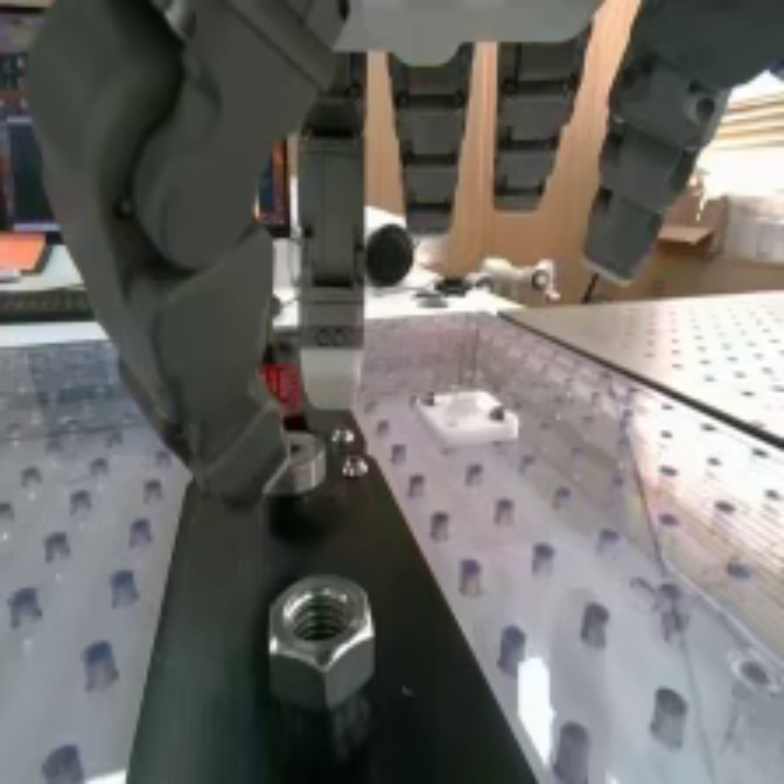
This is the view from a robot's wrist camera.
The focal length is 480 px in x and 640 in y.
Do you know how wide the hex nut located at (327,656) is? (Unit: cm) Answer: My estimate is 1.7 centimetres.
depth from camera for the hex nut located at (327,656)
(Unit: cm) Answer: Roughly 7.9 centimetres from the viewpoint.
